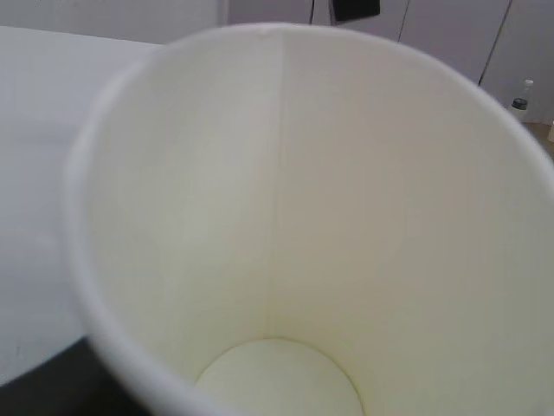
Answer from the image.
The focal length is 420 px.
[request] Guess how far the small far-off bottle at pixel (519,102) is from the lens. Give it in millimetres. No need to be exact. Reply in plain English.
[reply] It's roughly 1190 mm from the lens.
[request] Let me know the depth of the surface at (473,14). Give it in millimetres. No need to be exact. Reply in plain English.
[reply] Looks like 1066 mm.
[request] Could you check if the surface at (112,61) is closer to the camera than 200 mm?
[reply] nope
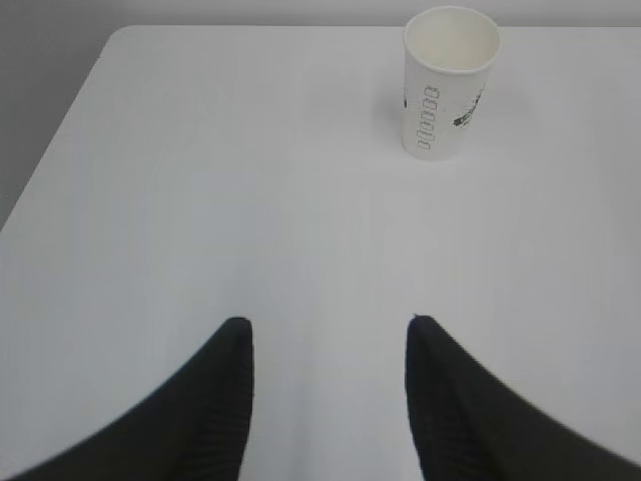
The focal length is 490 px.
[request] Guess how far the surface at (394,407) is from the lens. Give it in millimetres. No need to be exact. Reply in plain English.
[reply] It's roughly 341 mm from the lens.
[request] Let me know the depth of the cup at pixel (448,79). Give it in millimetres. No need to be exact. Reply in plain English.
[reply] Looks like 392 mm.
[request] Could you check if the surface at (253,117) is closer to the camera than 300 mm?
[reply] nope
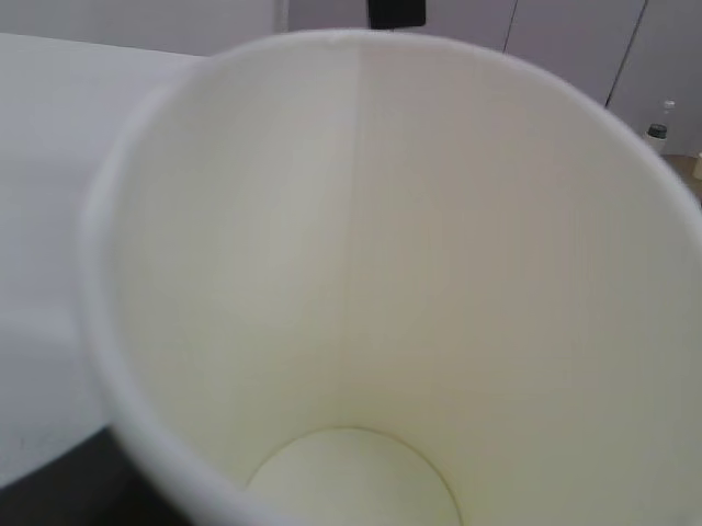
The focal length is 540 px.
[request] Guess how far the surface at (55,185) is from the lens. Give it in millimetres. No need to be exact. Reply in plain English.
[reply] It's roughly 304 mm from the lens.
[request] Let me know the depth of the surface at (359,249). Give it in millimetres. No need to be exact. Reply in plain English.
[reply] Looks like 107 mm.
[request] Could you check if the small bottle at pixel (661,121) is closer to the camera than 2000 mm?
[reply] yep
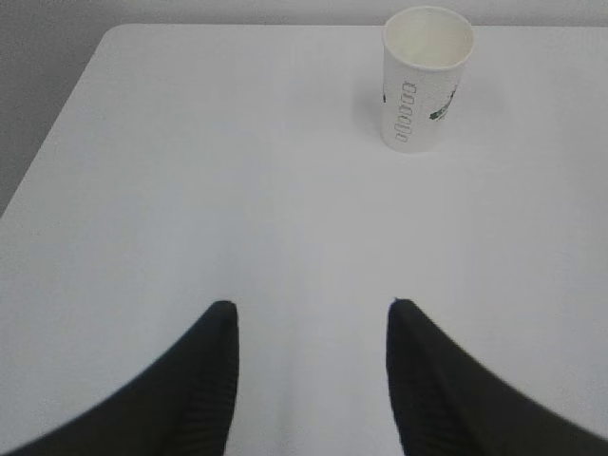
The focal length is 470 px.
[request] Guess how far the surface at (235,88) is from the lens. Give it in millimetres. No need to be exact. Reply in plain English.
[reply] It's roughly 557 mm from the lens.
[request] Let me know the depth of the paper cup at pixel (425,81). Give it in millimetres. No need to be exact. Reply in plain English.
[reply] Looks like 398 mm.
[request] Could you check if the surface at (158,287) is closer to the camera than 200 mm?
[reply] nope
